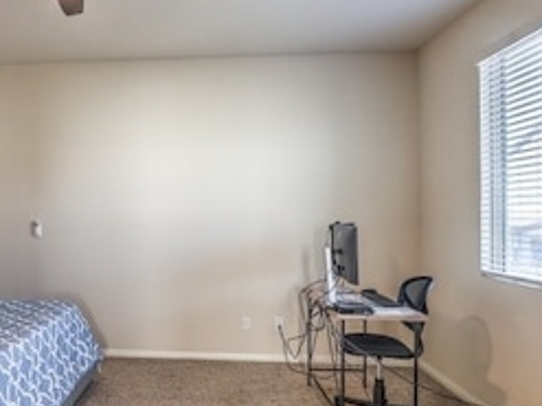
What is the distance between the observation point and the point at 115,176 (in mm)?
4216

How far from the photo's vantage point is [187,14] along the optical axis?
343cm

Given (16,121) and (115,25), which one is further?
(16,121)

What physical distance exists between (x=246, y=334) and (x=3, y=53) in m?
3.22

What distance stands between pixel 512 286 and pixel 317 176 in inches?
67.6

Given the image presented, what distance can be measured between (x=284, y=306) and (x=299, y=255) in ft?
1.51

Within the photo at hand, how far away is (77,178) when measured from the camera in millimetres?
4161

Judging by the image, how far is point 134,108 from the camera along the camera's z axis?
4261 mm

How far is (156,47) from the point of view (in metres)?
4.01

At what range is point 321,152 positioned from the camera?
4.50 metres

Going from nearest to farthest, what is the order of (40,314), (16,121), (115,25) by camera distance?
(40,314) < (115,25) < (16,121)

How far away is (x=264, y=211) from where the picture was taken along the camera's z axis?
440 centimetres

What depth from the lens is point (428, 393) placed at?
3.84 meters

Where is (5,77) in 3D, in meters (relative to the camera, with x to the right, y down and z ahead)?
(-2.47, -1.15, 4.10)

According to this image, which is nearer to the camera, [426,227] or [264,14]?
[264,14]

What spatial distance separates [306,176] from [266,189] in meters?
0.35

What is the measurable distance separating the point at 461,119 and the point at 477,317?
4.55 ft

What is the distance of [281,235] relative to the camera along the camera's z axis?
4.41 meters

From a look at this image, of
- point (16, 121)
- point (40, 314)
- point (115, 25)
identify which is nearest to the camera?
point (40, 314)

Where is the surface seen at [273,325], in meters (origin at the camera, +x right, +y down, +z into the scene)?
(-0.06, 1.09, 4.36)

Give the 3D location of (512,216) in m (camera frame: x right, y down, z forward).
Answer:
(1.36, 0.10, 3.43)

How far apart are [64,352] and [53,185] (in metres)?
1.92

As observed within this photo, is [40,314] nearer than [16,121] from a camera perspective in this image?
Yes
